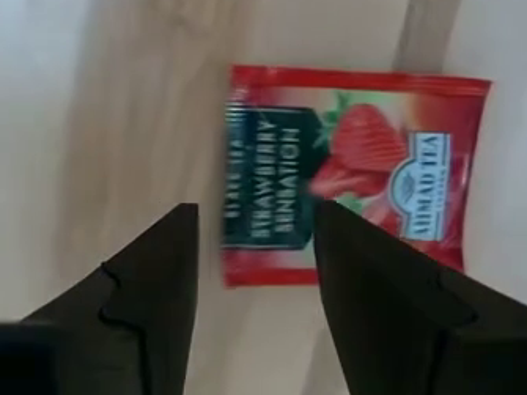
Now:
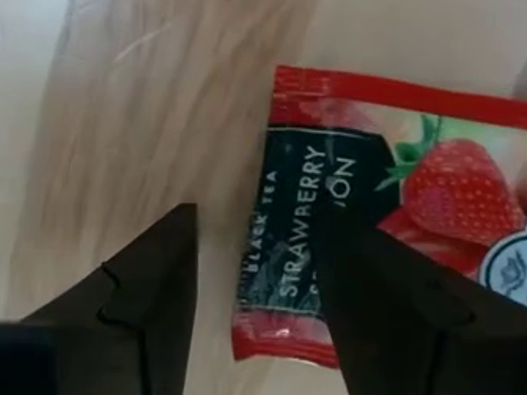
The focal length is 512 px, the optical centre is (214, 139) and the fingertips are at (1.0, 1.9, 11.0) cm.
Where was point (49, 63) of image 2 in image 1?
[69, 94]
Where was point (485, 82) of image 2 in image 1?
[372, 61]
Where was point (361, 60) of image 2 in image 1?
[287, 57]
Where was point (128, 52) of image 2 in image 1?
[124, 81]
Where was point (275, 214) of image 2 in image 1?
[245, 176]
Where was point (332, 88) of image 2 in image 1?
[272, 80]
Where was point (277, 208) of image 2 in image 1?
[246, 171]
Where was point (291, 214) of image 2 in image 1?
[253, 173]
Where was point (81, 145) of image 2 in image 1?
[97, 152]
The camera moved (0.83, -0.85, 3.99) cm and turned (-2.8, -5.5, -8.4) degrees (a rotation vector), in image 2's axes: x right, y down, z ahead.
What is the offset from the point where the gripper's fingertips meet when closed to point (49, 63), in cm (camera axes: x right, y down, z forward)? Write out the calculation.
Same point in image 1: (69, 94)
Lens distortion: small
Without the rotation = (69, 94) rotated by (2.8, 5.5, 8.4) degrees = (130, 53)
Parallax in x = 130 - 49 = 81 px
Pixels from centre = 130 - 214 = -84 px
Depth = (focal length * move right - pixels from centre * move ahead) / parallax = (512 * 0.83 - (-84) * 3.99) / 81 = (424.96 - (-335.16)) / 81 = 760.12 / 81 = 9.4 cm
Right of the camera = (x - centre x) * depth / focal length = (49 - 214) * 9.4 / 512 = -3.0 cm
Down from the camera = (y - centre y) * depth / focal length = (63 - 139) * 9.4 / 512 = -1.4 cm
From the fingertips = (right, down, depth) - fingertips = (-3.0, -1.4, 9.4) - (1.0, 1.9, 11.0) = (-4.0, -3.3, -1.6) cm
Would closing now pinch that exact spot? no
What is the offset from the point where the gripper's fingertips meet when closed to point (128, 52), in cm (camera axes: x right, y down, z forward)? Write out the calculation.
Same point in image 1: (124, 81)
Lens distortion: small
Without the rotation = (124, 81) rotated by (2.8, 5.5, 8.4) degrees = (185, 47)
Parallax in x = 185 - 128 = 57 px
Pixels from centre = 185 - 214 = -29 px
Depth = (focal length * move right - pixels from centre * move ahead) / parallax = (512 * 0.83 - (-29) * 3.99) / 57 = (424.96 - (-115.71)) / 57 = 540.67 / 57 = 9.5 cm
Right of the camera = (x - centre x) * depth / focal length = (128 - 214) * 9.5 / 512 = -1.6 cm
Down from the camera = (y - centre y) * depth / focal length = (52 - 139) * 9.5 / 512 = -1.6 cm
From the fingertips = (right, down, depth) - fingertips = (-1.6, -1.6, 9.5) - (1.0, 1.9, 11.0) = (-2.6, -3.5, -1.5) cm
Would closing now pinch that exact spot? no
